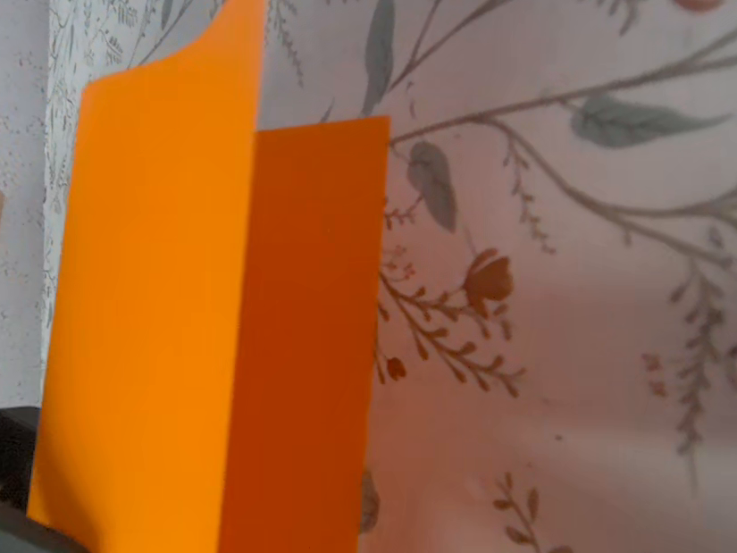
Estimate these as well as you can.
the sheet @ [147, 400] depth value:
105 mm
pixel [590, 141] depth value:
119 mm
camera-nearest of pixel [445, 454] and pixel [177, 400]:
pixel [177, 400]
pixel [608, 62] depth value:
118 mm
